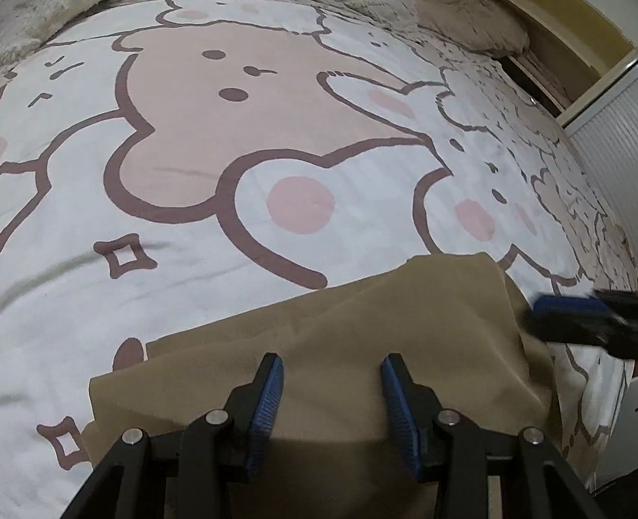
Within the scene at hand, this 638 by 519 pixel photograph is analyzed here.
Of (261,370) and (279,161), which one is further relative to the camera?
(279,161)

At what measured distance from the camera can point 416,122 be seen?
289mm

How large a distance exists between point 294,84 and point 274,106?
0.173ft

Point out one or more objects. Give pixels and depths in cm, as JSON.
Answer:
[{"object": "cartoon-print bedspread", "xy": [191, 228], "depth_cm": 14.2}, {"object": "tan garment", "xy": [357, 343], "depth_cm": 12.7}]

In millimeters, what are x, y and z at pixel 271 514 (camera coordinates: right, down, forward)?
(-20, 100, 80)

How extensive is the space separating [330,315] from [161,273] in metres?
0.08

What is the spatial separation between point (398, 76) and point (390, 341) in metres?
0.38

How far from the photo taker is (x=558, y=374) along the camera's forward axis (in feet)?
0.62

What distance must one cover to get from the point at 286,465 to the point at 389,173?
8.24 inches

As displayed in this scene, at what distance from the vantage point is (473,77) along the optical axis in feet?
1.85

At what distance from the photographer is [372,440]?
102mm

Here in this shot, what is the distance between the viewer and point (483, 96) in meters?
0.50

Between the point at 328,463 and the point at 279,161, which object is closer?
the point at 328,463

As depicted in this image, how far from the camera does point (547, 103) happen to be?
2.518ft

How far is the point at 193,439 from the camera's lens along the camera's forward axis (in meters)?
0.06

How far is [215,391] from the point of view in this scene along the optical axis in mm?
101

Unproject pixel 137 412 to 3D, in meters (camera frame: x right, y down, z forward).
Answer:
(-0.073, 0.058, 0.086)

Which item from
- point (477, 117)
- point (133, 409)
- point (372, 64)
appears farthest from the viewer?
point (477, 117)
